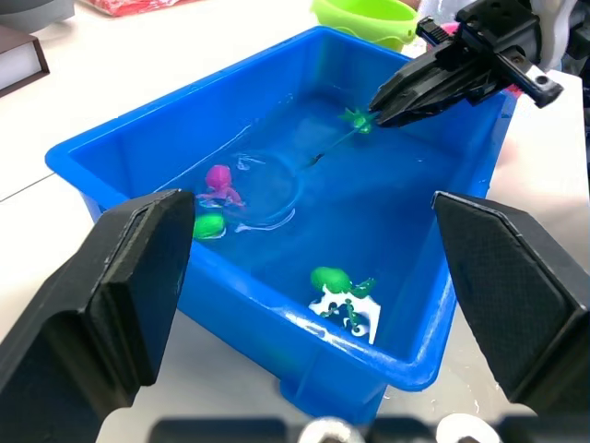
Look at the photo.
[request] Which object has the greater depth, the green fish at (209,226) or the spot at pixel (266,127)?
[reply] The spot at pixel (266,127)
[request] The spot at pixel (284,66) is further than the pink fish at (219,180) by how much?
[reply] Approximately 6.6 cm
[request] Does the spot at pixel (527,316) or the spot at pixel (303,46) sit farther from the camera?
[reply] The spot at pixel (303,46)
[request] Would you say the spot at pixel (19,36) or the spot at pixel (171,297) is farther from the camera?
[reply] The spot at pixel (19,36)
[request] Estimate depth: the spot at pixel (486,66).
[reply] Approximately 21.6 cm
